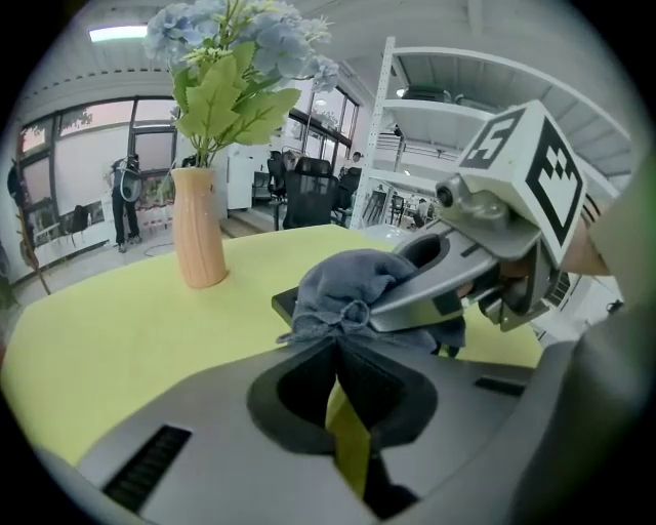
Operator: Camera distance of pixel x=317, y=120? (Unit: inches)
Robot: ~154.2 inches.
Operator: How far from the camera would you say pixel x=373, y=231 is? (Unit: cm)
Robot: ~108.6 centimeters.
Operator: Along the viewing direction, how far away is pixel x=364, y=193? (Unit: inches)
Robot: ~34.1 inches.
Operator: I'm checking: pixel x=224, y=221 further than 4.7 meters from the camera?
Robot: No.
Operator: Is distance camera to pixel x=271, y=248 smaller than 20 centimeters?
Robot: No.
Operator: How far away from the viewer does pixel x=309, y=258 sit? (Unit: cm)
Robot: ~26.8 centimeters.
